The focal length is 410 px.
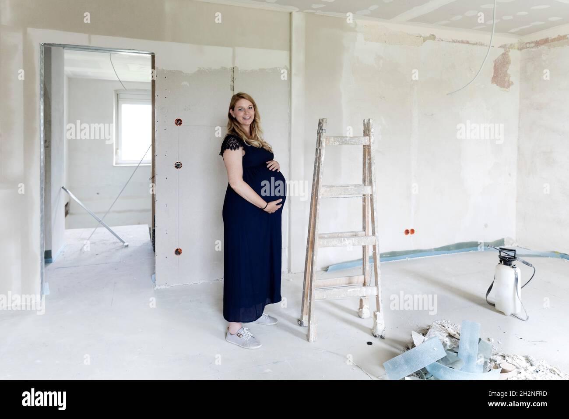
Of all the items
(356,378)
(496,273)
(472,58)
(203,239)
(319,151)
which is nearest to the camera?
(356,378)

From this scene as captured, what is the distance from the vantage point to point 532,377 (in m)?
1.99

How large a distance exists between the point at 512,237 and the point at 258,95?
346cm

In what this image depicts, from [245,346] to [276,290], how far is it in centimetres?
41

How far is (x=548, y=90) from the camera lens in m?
4.30

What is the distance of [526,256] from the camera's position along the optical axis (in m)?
4.50

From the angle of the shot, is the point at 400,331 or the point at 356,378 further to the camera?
the point at 400,331

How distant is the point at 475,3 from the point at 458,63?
3.02 ft

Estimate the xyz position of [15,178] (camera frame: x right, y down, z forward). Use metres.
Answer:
(-1.93, -0.22, 2.91)

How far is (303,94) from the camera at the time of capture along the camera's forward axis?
3.67 m

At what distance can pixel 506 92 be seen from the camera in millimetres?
4566

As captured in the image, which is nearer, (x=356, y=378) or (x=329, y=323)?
(x=356, y=378)

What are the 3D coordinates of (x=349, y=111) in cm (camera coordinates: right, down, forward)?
(62, -94, 388)

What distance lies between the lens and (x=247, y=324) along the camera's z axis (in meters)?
2.68

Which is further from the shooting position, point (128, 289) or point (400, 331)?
point (128, 289)

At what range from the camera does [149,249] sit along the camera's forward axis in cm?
462

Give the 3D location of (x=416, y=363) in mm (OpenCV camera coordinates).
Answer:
(632, 738, 1951)

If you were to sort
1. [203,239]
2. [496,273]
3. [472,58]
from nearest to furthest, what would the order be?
[496,273] → [203,239] → [472,58]

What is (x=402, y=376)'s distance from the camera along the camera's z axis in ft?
6.42

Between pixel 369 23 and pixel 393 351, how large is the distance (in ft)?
9.97

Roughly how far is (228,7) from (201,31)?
1.04ft

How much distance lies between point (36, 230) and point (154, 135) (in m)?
1.13

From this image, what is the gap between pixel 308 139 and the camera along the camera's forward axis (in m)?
3.74
